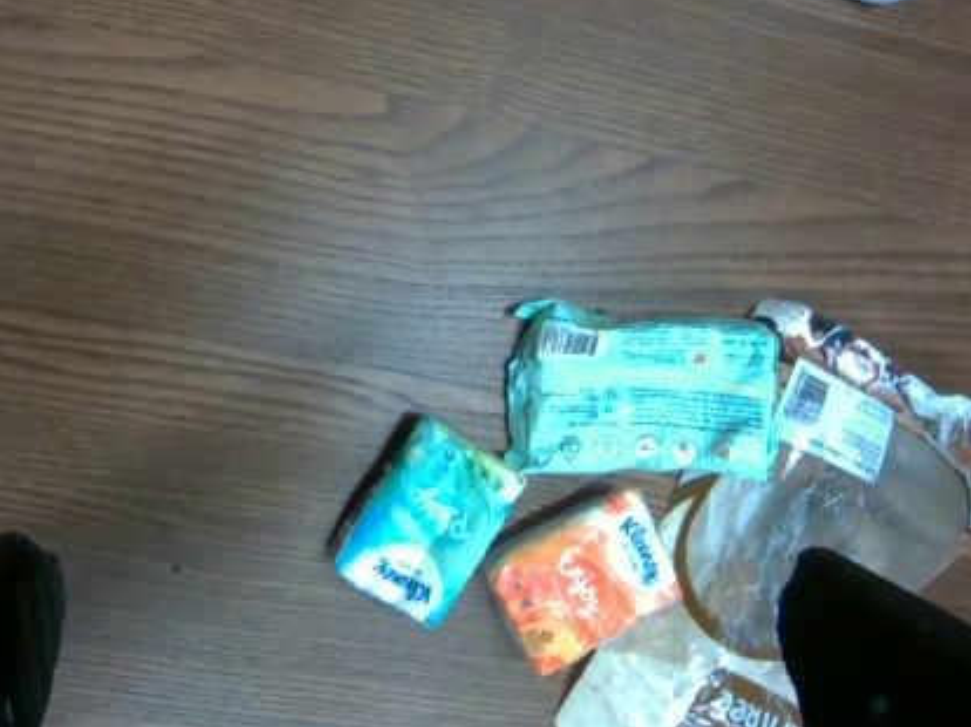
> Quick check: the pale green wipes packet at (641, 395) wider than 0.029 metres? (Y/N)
Y
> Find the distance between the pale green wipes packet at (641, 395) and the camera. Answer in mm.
About 331 millimetres
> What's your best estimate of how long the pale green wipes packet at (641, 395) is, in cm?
About 11.5 centimetres
